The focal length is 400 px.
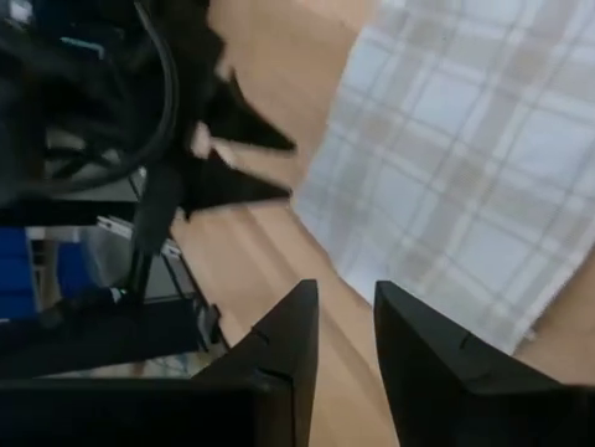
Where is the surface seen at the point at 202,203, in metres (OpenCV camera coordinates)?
(-0.062, -0.013, 0.267)

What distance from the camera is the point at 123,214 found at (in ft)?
2.35

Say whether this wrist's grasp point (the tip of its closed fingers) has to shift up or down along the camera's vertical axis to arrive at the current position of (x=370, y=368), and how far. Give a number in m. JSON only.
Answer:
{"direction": "down", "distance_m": 0.109}

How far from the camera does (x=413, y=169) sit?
0.31 meters

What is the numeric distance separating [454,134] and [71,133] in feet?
0.82

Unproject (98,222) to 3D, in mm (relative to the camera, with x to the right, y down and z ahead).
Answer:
(-339, -1, 694)

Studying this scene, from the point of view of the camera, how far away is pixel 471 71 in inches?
10.48

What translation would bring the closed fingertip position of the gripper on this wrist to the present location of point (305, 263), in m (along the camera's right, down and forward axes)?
(-0.005, 0.023, 0.310)

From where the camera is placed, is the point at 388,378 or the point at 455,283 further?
the point at 455,283

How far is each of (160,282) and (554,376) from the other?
3.21 metres

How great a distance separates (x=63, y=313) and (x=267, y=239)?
51.5 centimetres

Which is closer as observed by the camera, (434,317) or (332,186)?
(434,317)

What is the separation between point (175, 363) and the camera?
7.783ft

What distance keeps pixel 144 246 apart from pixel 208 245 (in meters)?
0.36

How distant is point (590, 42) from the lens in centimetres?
21.1

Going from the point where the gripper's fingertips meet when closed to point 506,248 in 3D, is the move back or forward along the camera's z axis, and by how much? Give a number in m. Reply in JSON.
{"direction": "forward", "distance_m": 0.143}

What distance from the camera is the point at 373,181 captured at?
33.7 centimetres

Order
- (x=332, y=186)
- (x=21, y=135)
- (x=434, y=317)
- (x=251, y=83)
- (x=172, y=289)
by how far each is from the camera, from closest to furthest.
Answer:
1. (x=434, y=317)
2. (x=21, y=135)
3. (x=332, y=186)
4. (x=251, y=83)
5. (x=172, y=289)

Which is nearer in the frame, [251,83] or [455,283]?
[455,283]

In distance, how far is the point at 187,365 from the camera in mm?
2388

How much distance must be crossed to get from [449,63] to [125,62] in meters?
0.21

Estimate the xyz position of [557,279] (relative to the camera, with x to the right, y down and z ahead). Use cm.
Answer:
(15.3, 3.3, 22.9)

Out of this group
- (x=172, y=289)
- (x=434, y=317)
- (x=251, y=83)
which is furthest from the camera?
(x=172, y=289)

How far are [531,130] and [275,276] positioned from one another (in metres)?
0.30

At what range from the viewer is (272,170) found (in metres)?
0.47

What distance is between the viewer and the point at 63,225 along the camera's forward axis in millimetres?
661

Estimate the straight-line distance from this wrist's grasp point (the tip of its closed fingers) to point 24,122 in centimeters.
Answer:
18.4
